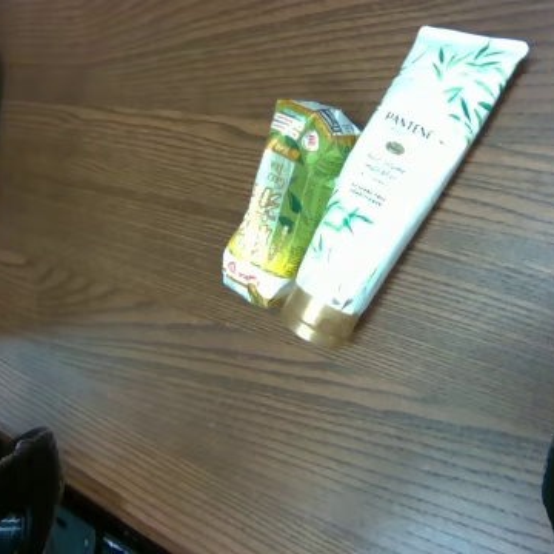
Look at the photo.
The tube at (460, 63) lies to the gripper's right.
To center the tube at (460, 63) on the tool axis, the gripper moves 9.4 centimeters to the right and 6.3 centimeters up.
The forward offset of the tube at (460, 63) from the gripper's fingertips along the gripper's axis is 25.0 centimeters.
